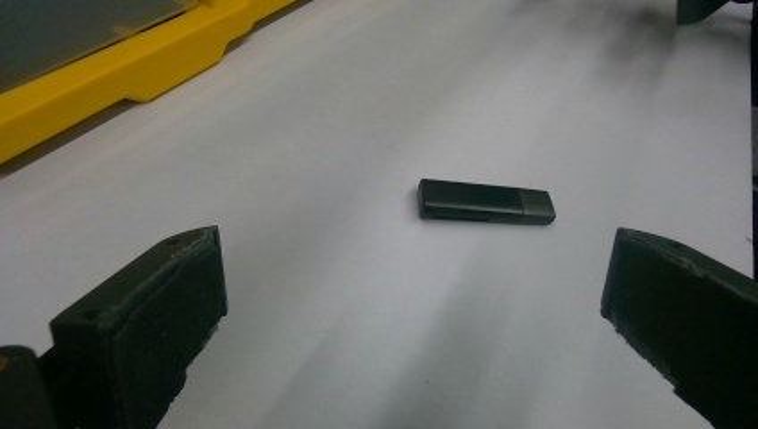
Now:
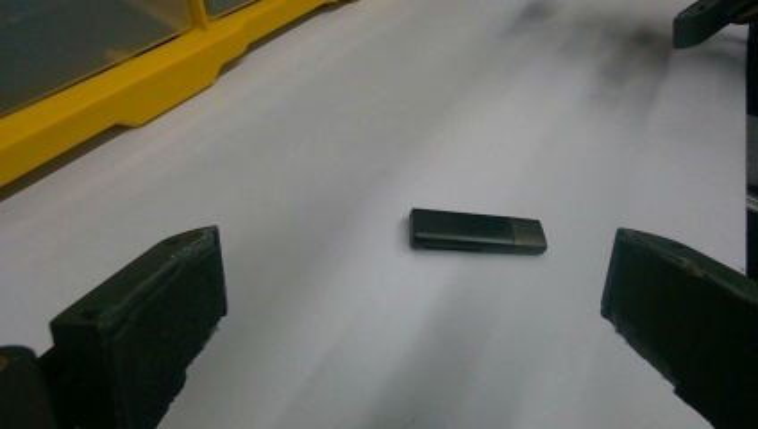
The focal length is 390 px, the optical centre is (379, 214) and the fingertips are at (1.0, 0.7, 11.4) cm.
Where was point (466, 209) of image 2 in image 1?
[475, 180]
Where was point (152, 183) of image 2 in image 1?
[161, 157]
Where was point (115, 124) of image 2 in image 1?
[123, 98]
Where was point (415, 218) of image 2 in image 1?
[424, 189]
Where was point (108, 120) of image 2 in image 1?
[116, 95]
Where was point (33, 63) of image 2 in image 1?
[41, 34]
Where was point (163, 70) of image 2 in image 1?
[170, 45]
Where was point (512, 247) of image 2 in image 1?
[521, 217]
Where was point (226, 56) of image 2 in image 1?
[232, 33]
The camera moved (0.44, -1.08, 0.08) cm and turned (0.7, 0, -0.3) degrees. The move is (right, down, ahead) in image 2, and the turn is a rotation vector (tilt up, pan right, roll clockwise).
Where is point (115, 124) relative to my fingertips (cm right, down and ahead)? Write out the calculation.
Match in image 1: (123, 98)
Lens distortion: small
Corrected for the turn = (123, 98) rotated by (-0.7, 0, 0.3) degrees = (125, 102)
Parallax in y = 102 - 124 = -22 px
Pixels from centre = 102 - 214 = -112 px
Depth = (focal length * move down - pixels from centre * move ahead) / parallax = (390 * (-1.08) - (-112) * 0.08) / (-22) = (-421.2 - (-8.96)) / (-22) = -412.24 / (-22) = 18.7 cm
Right of the camera: about -12.8 cm
Down from the camera: about -4.4 cm
From the fingertips = (right, down, depth) - fingertips = (-12.8, -4.4, 18.7) - (1.0, 0.7, 11.4) = (-13.8, -5.1, 7.3) cm
If I closed now, would that point be between the fingertips? no
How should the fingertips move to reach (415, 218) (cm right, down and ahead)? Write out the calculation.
Match in image 1: (424, 189)
Lens distortion: small
Corrected for the turn = (424, 189) rotated by (-0.7, 0, 0.3) degrees = (424, 194)
Parallax in y = 194 - 218 = -24 px
Pixels from centre = 194 - 214 = -20 px
Depth = (focal length * move down - pixels from centre * move ahead) / parallax = (390 * (-1.08) - (-20) * 0.08) / (-24) = (-421.2 - (-1.6)) / (-24) = -419.6 / (-24) = 17.5 cm
Right of the camera = (x - centre x) * depth / focal length = (415 - 379) * 17.5 / 390 = 1.6 cm
Down from the camera = (y - centre y) * depth / focal length = (218 - 214) * 17.5 / 390 = 0.2 cm
From the fingertips = (right, down, depth) - fingertips = (1.6, 0.2, 17.5) - (1.0, 0.7, 11.4) = (0.6, -0.5, 6.1) cm
If I closed now, would that point be between the fingertips? no
